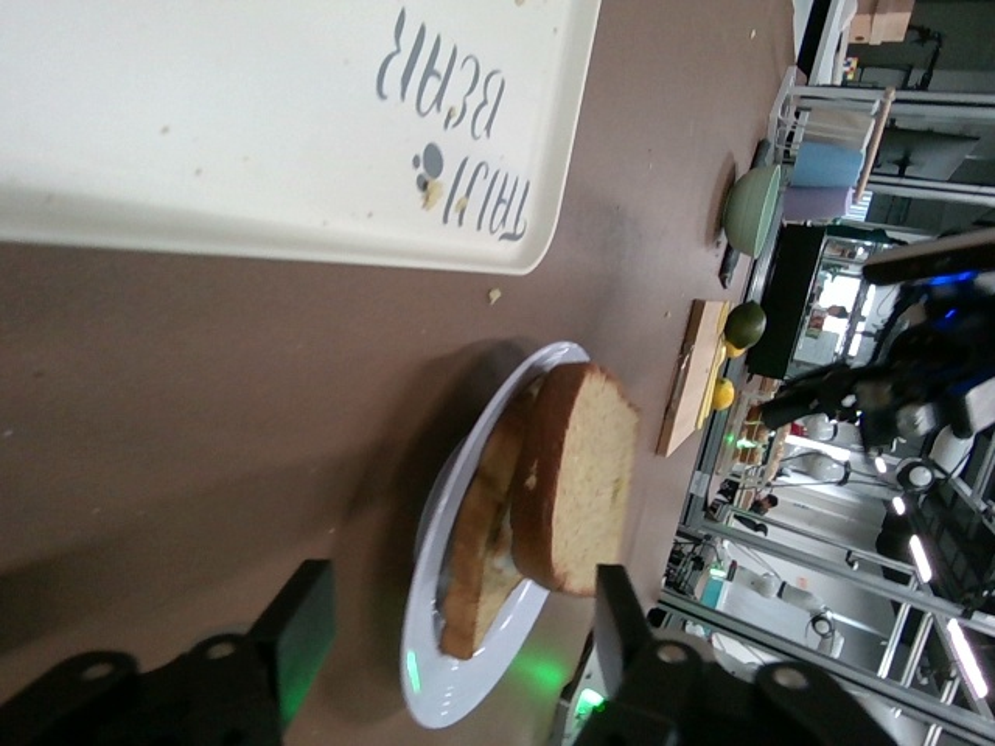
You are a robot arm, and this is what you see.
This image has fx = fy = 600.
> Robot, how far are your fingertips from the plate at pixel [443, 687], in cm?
~17.6 cm
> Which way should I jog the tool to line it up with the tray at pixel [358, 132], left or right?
left
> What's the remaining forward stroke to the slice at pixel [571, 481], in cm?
~10.8 cm
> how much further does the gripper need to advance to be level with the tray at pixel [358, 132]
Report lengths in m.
~0.044 m
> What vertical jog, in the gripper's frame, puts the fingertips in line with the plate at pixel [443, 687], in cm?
down by 10.9 cm
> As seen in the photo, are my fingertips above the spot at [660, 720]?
yes
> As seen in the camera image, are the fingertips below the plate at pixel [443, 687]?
no
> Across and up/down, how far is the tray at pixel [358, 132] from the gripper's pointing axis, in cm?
left by 3.7 cm and up by 14.0 cm
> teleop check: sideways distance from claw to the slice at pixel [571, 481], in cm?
right by 4.1 cm
